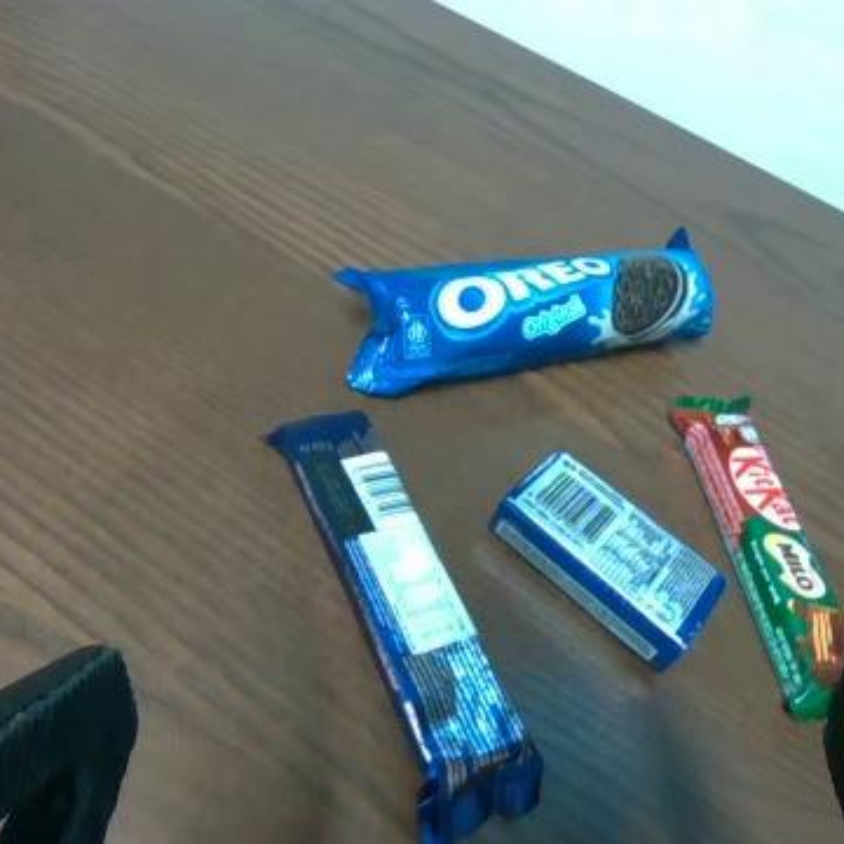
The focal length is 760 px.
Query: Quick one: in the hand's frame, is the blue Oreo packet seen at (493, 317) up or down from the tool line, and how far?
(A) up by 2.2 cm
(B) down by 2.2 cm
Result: (B) down by 2.2 cm
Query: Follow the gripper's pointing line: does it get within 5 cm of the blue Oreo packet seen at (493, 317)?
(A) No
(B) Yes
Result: (B) Yes
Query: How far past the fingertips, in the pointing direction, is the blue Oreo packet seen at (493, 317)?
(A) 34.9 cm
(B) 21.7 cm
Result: (B) 21.7 cm
